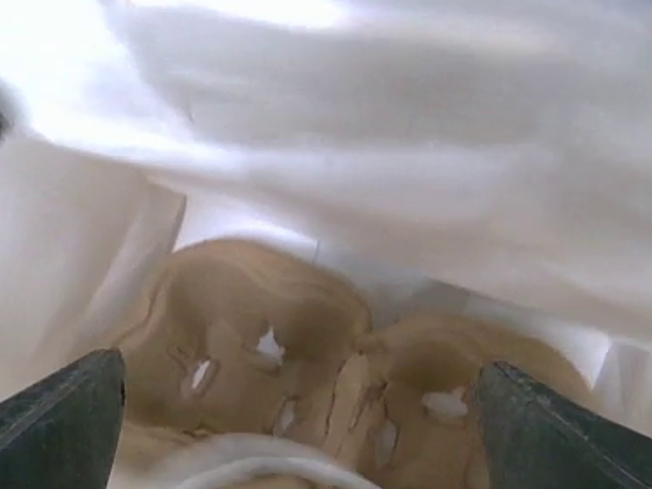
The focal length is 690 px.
Q: Please determine whether pixel (563, 407) is closer to the camera than pixel (114, 232). True or false?
A: true
Q: Say the depth of pixel (32, 242). Roughly is fine.
A: 35 cm
Q: pixel (0, 326) further from lens than pixel (542, 461)
True or false?
A: true
Q: What's the depth of pixel (609, 323) in this frame? Roughly is fine.
A: 33 cm
Q: Need depth of pixel (293, 239) from the camera. Roughly is fine.
A: 33 cm
